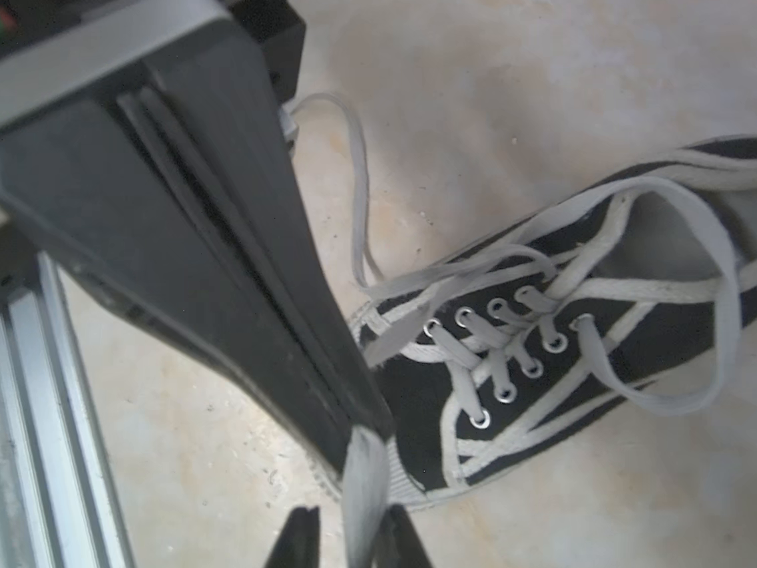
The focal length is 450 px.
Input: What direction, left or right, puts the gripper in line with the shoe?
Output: Right.
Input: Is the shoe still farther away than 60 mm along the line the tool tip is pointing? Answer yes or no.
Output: Yes.
